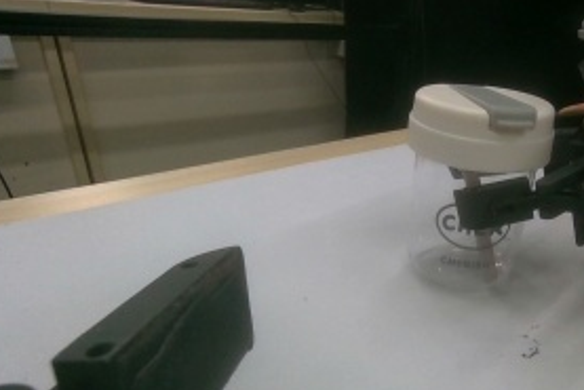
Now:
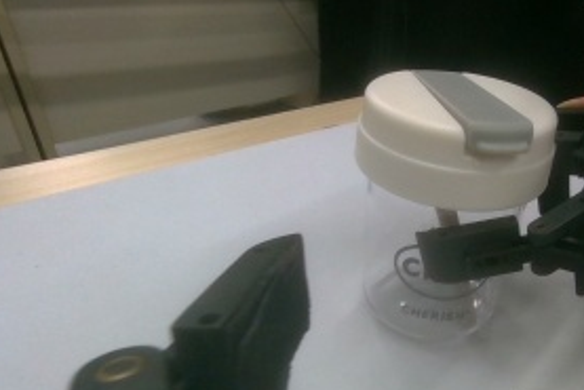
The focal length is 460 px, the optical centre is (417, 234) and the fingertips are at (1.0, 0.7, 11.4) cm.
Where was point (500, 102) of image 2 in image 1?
[513, 99]
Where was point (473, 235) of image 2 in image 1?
[496, 189]
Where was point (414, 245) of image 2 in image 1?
[451, 204]
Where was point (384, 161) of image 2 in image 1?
[430, 139]
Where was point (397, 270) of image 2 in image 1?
[438, 226]
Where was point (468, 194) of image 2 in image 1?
[492, 158]
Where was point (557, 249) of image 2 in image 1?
[558, 196]
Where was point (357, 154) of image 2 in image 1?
[408, 140]
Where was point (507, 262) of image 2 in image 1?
[521, 209]
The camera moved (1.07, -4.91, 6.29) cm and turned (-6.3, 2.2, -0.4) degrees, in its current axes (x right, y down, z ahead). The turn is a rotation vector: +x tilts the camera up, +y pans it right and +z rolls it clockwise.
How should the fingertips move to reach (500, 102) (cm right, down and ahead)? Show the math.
Same point in image 1: (513, 99)
Lens distortion: small
Without the rotation = (513, 99) rotated by (6.3, -2.2, 0.4) degrees = (499, 44)
Shift in y = 44 - 102 = -58 px
Pixels from centre = 44 - 234 = -190 px
Depth = (focal length × move down - pixels from centre × move ahead) / shift = (460 × (-4.91) - (-190) × 6.29) / (-58) = (-2258.6 - (-1195.1)) / (-58) = -1063.5 / (-58) = 18.3 cm
Right of the camera = (x - centre x) × depth / focal length = (500 - 417) × 18.3 / 460 = 3.3 cm
Down from the camera = (y - centre y) × depth / focal length = (102 - 234) × 18.3 / 460 = -5.3 cm
From the fingertips = (right, down, depth) - fingertips = (3.3, -5.3, 18.3) - (1.0, 0.7, 11.4) = (2.3, -6.0, 6.9) cm
If I closed now, would that point be between the fingertips? no
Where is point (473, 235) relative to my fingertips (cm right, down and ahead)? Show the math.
Same point in image 1: (496, 189)
Lens distortion: small
Without the rotation = (496, 189) rotated by (6.3, -2.2, 0.4) degrees = (480, 138)
Shift in y = 138 - 235 = -97 px
Pixels from centre = 138 - 234 = -96 px
Depth = (focal length × move down - pixels from centre × move ahead) / shift = (460 × (-4.91) - (-96) × 6.29) / (-97) = (-2258.6 - (-603.84)) / (-97) = -1654.76 / (-97) = 17.1 cm
Right of the camera = (x - centre x) × depth / focal length = (473 - 417) × 17.1 / 460 = 2.1 cm
Down from the camera = (y - centre y) × depth / focal length = (235 - 234) × 17.1 / 460 = 0.0 cm
From the fingertips = (right, down, depth) - fingertips = (2.1, 0.0, 17.1) - (1.0, 0.7, 11.4) = (1.1, -0.7, 5.7) cm
If I closed now, would that point be between the fingertips? no
